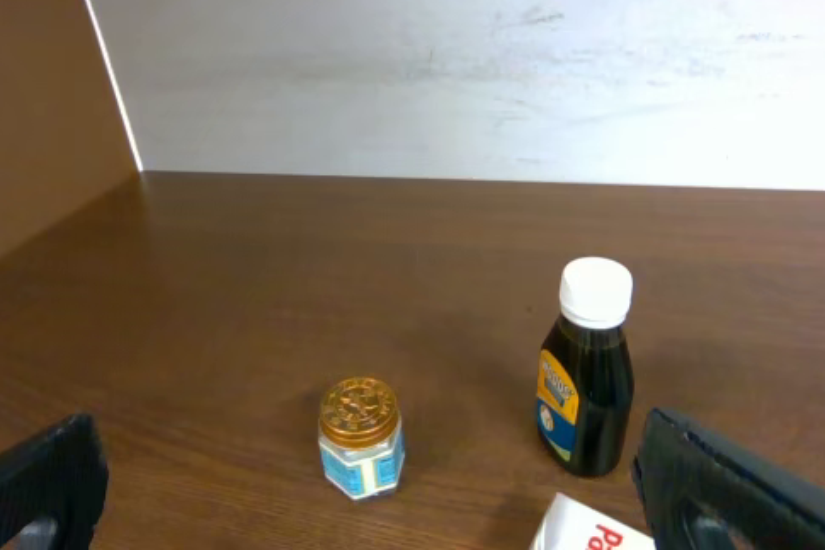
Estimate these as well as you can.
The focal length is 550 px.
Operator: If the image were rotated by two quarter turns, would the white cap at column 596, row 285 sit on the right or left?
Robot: left
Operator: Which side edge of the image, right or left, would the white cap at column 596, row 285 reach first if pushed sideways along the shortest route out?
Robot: right
